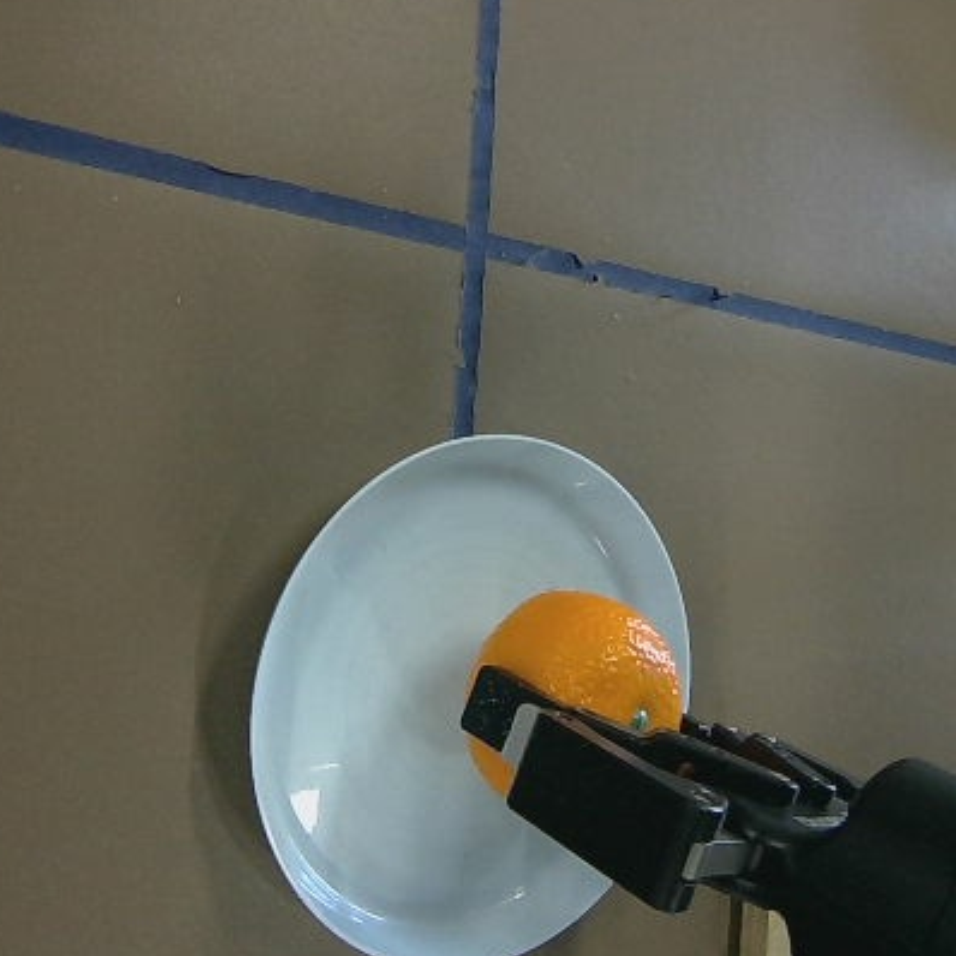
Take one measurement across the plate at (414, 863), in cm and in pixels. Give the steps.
Physical size ≈ 18.5 cm
Edges: (359, 947), (563, 450)
Apparent size = √((563 − 359)² + (947 − 450)²) = 537 px
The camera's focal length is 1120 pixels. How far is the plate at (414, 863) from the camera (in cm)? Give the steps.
Distance = focal length × physical size / apparent size = 1120 × 18.5 / 537 = 38.6 cm
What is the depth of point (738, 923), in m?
0.497
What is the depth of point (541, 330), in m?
0.440
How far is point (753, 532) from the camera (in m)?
0.511
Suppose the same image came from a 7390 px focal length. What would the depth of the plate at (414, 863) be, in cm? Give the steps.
Distance = focal length × physical size / apparent size = 7390 × 18.5 / 537 = 254.6 cm
